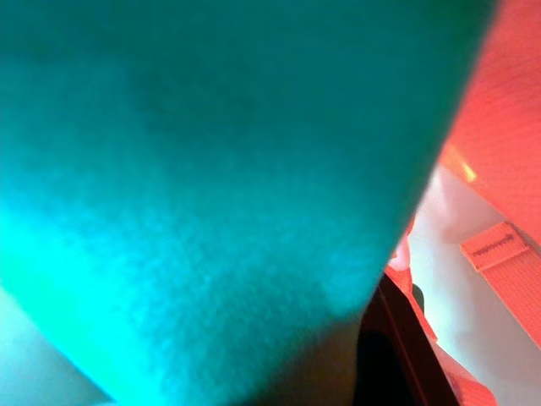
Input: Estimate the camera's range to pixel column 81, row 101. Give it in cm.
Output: The camera is 4.9 centimeters from pixel column 81, row 101.
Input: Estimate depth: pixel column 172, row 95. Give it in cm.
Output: Roughly 5.2 centimeters.
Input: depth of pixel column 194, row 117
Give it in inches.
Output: It's roughly 2.1 inches from the lens.
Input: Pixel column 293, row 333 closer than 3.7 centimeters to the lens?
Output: no
